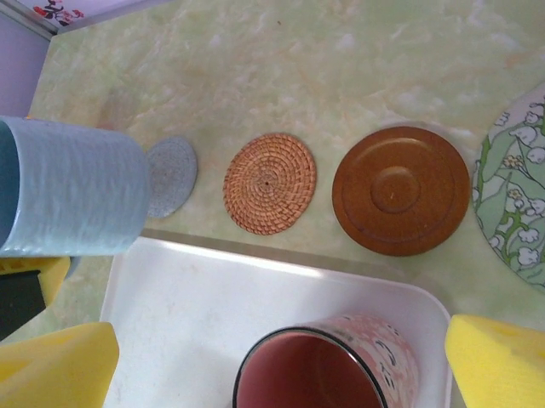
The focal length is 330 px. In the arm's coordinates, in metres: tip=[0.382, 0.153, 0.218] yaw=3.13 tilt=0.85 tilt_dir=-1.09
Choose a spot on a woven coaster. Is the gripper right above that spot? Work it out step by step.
Woven coaster: pixel (269, 184)
Spot straight below the gripper: (401, 312)
Offset right in the picture ≈ -0.112 m
Offset up in the picture ≈ 0.126 m
Picture right, in the arm's axes = (cos(yaw), sin(yaw)) = (cos(3.13), sin(3.13)) = (-1.000, 0.012)
Picture up, in the arm's axes = (-sin(yaw), cos(yaw)) = (-0.012, -1.000)
Move = offset right · picture right + offset up · picture up = -0.112 · (-1.000, 0.012) + 0.126 · (-0.012, -1.000) = (0.110, -0.127) m
New position = tip + move = (0.382, 0.153) + (0.110, -0.127) = (0.492, 0.026) m
Length of the move = √(0.110² + (-0.127)²) = 0.168 m
Lined up (within 0.02 m)? 0.168 ≥ 0.02, so no
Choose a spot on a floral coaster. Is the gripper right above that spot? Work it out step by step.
Floral coaster: pixel (509, 169)
Spot straight below the gripper: (401, 312)
Offset right in the picture ≈ 0.091 m
Offset up in the picture ≈ 0.101 m
Picture right, in the arm's axes = (cos(yaw), sin(yaw)) = (cos(3.13), sin(3.13)) = (-1.000, 0.012)
Picture up, in the arm's axes = (-sin(yaw), cos(yaw)) = (-0.012, -1.000)
Move = offset right · picture right + offset up · picture up = 0.091 · (-1.000, 0.012) + 0.101 · (-0.012, -1.000) = (-0.092, -0.100) m
New position = tip + move = (0.382, 0.153) + (-0.092, -0.100) = (0.290, 0.053) m
Length of the move = √((-0.092)² + (-0.100)²) = 0.136 m
Lined up (within 0.02 m)? 0.136 ≥ 0.02, so no
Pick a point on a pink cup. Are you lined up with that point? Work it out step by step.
Pink cup: pixel (370, 353)
Spot straight below the gripper: (401, 312)
Offset right in the picture ≈ -0.002 m
Offset up in the picture ≈ -0.018 m
Picture right, in the arm's axes = (cos(yaw), sin(yaw)) = (cos(3.13), sin(3.13)) = (-1.000, 0.012)
Picture up, in the arm's axes = (-sin(yaw), cos(yaw)) = (-0.012, -1.000)
Move = offset right · picture right + offset up · picture up = -0.002 · (-1.000, 0.012) + (-0.018) · (-0.012, -1.000) = (0.002, 0.018) m
New position = tip + move = (0.382, 0.153) + (0.002, 0.018) = (0.384, 0.171) m
Length of the move = √(0.002² + 0.018²) = 0.018 m
Lined up (within 0.02 m)? 0.018 < 0.02, so yes
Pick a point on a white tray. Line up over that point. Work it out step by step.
White tray: pixel (188, 308)
Spot straight below the gripper: (401, 312)
Offset right in the picture ≈ -0.219 m
Offset up in the picture ≈ 0.006 m
Picture right, in the arm's axes = (cos(yaw), sin(yaw)) = (cos(3.13), sin(3.13)) = (-1.000, 0.012)
Picture up, in the arm's axes = (-sin(yaw), cos(yaw)) = (-0.012, -1.000)
Move = offset right · picture right + offset up · picture up = -0.219 · (-1.000, 0.012) + 0.006 · (-0.012, -1.000) = (0.219, -0.009) m
New position = tip + move = (0.382, 0.153) + (0.219, -0.009) = (0.601, 0.144) m
Length of the move = √(0.219² + (-0.009)²) = 0.219 m
Lined up before the move (within 0.02 m)? 0.219 ≥ 0.02, so no
